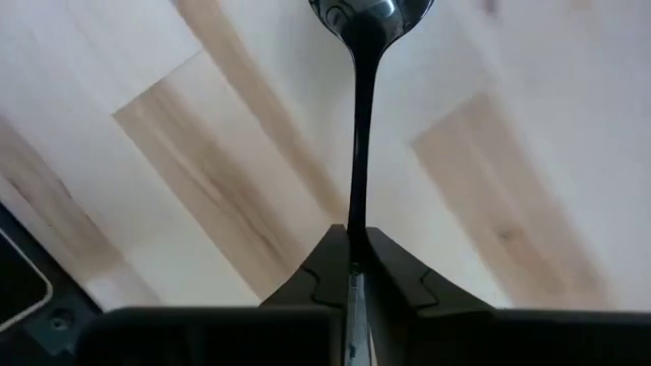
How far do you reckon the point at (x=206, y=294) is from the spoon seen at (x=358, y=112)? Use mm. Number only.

95

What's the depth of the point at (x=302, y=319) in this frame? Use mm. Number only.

34

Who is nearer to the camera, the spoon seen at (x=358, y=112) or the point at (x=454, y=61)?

spoon seen at (x=358, y=112)

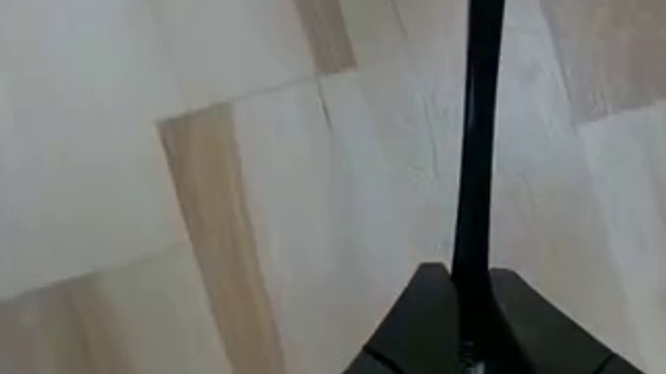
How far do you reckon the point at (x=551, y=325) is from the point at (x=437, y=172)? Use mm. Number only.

64

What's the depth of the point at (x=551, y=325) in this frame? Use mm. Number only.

81

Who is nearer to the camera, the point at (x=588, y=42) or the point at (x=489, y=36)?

point at (x=489, y=36)

